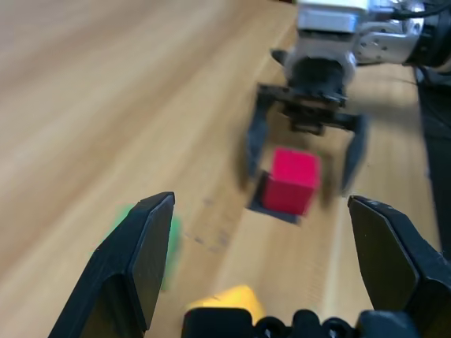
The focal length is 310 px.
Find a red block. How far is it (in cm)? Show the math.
Pixel: (292, 183)
Edge pixels: (284, 212), (301, 152)
Apparent span = √((301 − 284)² + (212 − 152)²) = 62 px
Real span ≈ 5.5 cm
Depth = focal length × real span ÷ apparent span = 310 × 5.5 ÷ 62 = 27.5 cm
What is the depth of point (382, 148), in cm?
36.0
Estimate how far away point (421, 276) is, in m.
0.077
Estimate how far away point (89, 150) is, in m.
0.307
